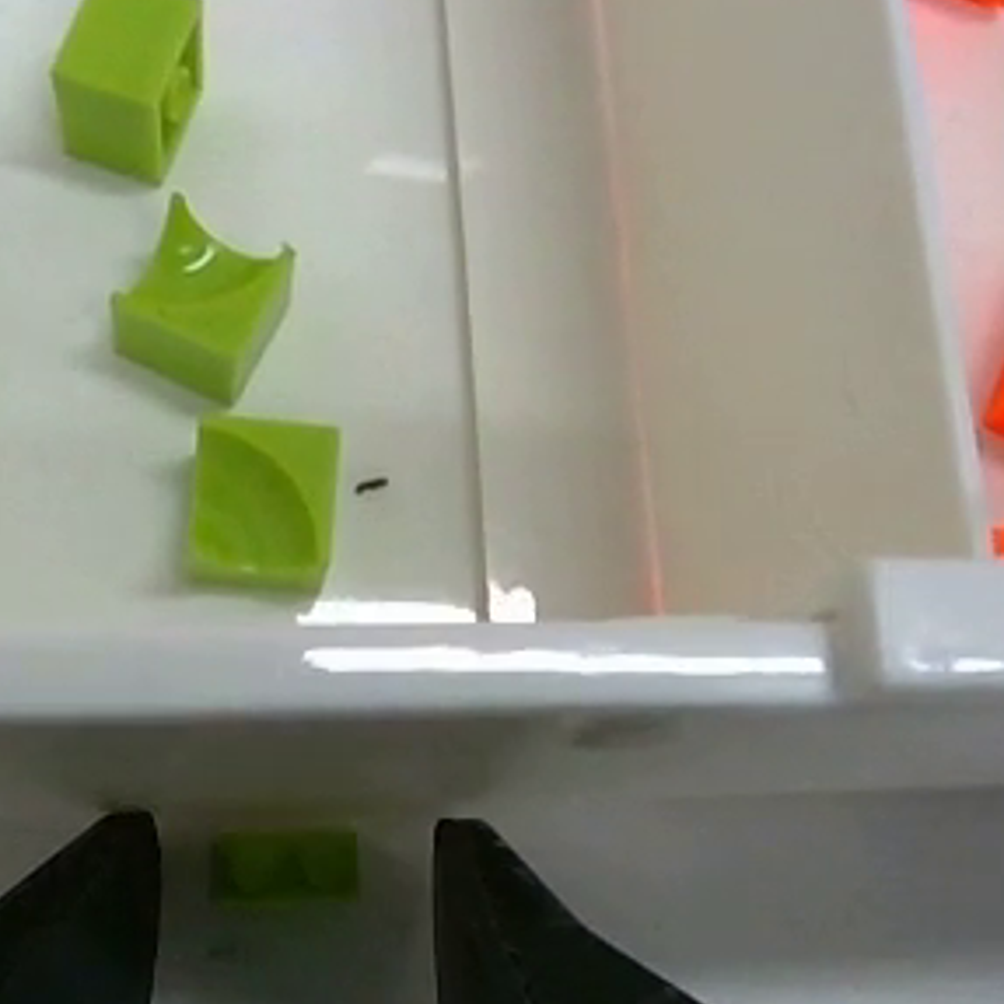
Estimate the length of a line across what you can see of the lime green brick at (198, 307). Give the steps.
True size ≈ 1.7 cm
Opposite edges: (164, 377), (228, 248)
Apparent size = √((228 - 164)² + (377 - 248)²) = 144 px
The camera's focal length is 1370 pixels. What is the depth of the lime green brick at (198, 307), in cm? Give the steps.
Distance from the camera = focal length × true size / apparent size = 1370 × 1.7 / 144 = 16.2 cm
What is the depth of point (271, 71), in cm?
17.5
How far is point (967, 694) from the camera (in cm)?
6.9
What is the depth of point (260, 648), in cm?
6.8
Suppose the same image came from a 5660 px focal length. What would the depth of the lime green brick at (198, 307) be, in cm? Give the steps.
Distance from the camera = focal length × true size / apparent size = 5660 × 1.7 / 144 = 66.8 cm
